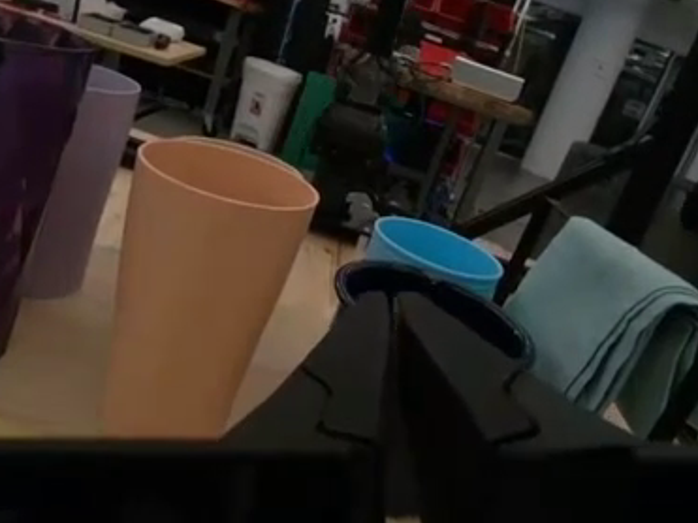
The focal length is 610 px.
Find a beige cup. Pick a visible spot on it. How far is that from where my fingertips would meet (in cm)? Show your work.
Where the fingertips would meet: at (397, 327), depth ≈ 11.0 cm
Beige cup: at (221, 206), depth ≈ 24.7 cm
Forward = object depth − fingertip depth = 24.7 − 11.0 = 13.7 cm
Right of the fingertips ≈ -5.9 cm
Down from the fingertips ≈ -2.5 cm
Distance = √(forward² + right² + down²) = √(13.7² + (-5.9)² + (-2.5)²) = 15.1 cm
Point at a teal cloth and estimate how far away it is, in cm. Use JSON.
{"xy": [593, 300], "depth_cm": 30.7}
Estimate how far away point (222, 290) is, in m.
0.27
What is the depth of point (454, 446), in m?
0.07
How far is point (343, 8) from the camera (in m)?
2.73
